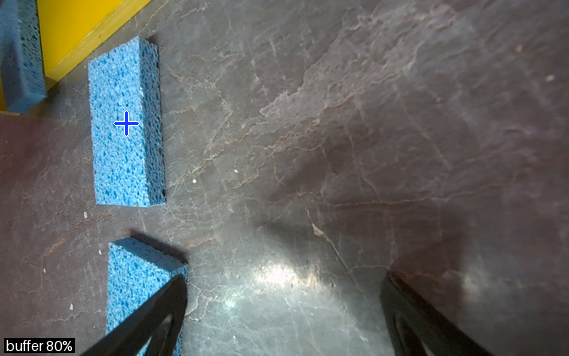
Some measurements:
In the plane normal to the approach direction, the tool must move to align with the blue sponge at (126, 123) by 0.118 m to the left and 0.050 m up.
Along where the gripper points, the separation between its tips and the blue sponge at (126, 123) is 0.096 m.
